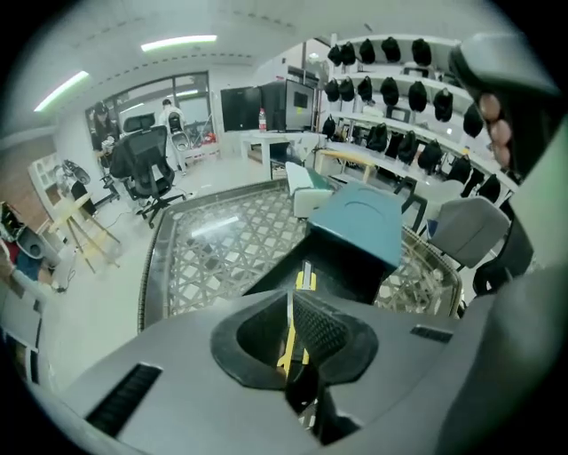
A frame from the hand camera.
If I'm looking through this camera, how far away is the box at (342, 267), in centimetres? Around 20.8cm.
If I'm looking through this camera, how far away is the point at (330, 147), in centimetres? Around 141.3cm.
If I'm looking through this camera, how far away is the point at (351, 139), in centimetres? Around 168.9cm.
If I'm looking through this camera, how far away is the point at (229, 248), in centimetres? Around 26.0cm.
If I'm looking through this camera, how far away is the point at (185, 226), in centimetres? Around 29.8cm.
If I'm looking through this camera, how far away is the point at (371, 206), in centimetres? Around 25.0cm.
